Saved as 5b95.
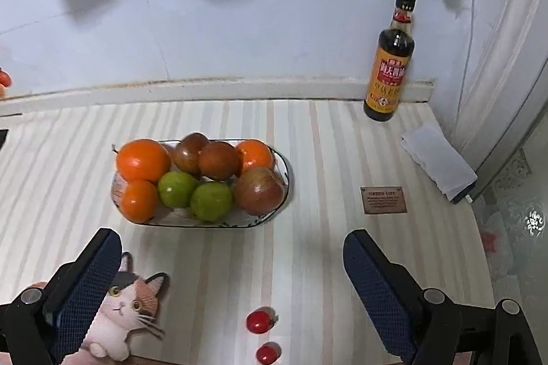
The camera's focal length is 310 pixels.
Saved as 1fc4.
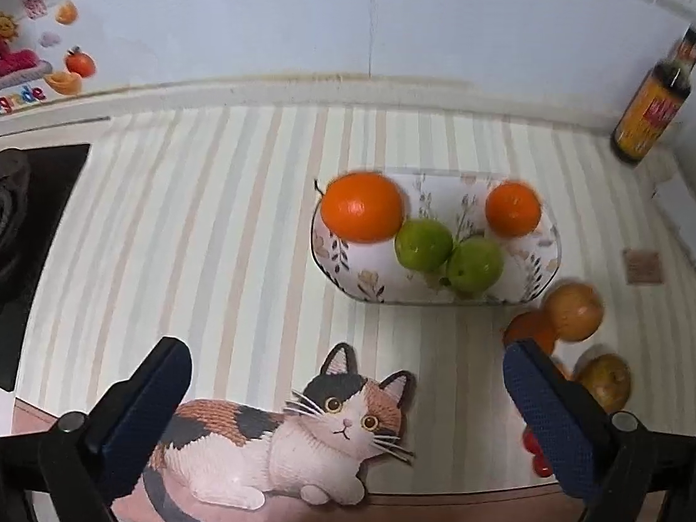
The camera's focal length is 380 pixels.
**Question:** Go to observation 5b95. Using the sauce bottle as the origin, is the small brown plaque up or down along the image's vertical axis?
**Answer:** down

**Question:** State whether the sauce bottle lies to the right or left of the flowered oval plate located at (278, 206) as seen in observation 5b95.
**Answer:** right

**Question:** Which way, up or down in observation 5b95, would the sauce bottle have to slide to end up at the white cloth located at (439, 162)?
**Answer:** down

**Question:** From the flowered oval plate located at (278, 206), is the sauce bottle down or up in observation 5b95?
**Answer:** up

